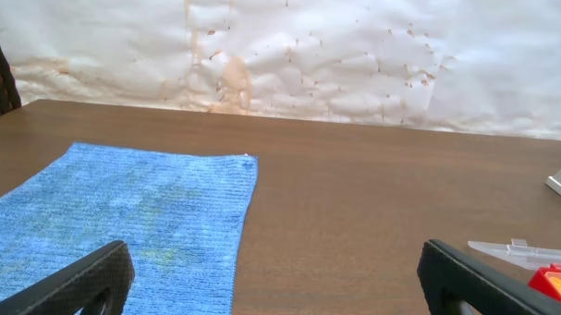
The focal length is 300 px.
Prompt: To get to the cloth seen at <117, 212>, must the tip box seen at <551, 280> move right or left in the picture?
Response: left

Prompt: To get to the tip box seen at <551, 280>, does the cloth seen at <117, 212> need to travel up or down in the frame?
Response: down

